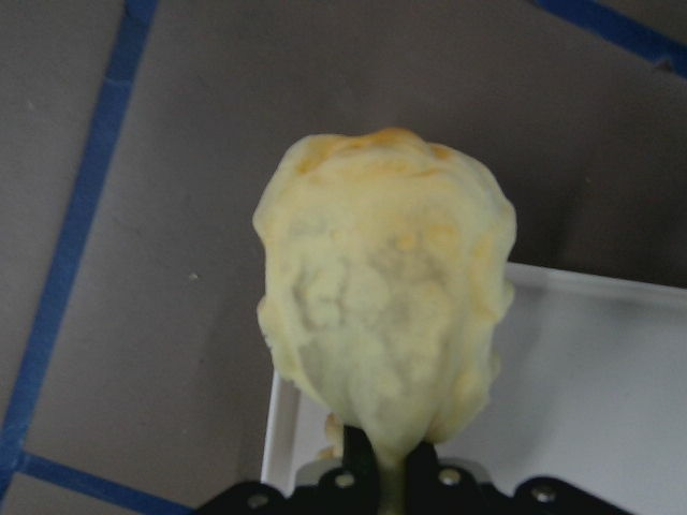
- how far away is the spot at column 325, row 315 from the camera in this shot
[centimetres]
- 12.1 cm.
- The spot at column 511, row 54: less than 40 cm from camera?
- Yes.
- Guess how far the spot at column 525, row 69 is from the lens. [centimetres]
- 17.8 cm.
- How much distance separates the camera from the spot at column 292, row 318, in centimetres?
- 12.5 cm.
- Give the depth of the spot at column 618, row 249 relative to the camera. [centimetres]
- 19.0 cm.
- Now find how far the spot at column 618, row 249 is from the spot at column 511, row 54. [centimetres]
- 8.4 cm.
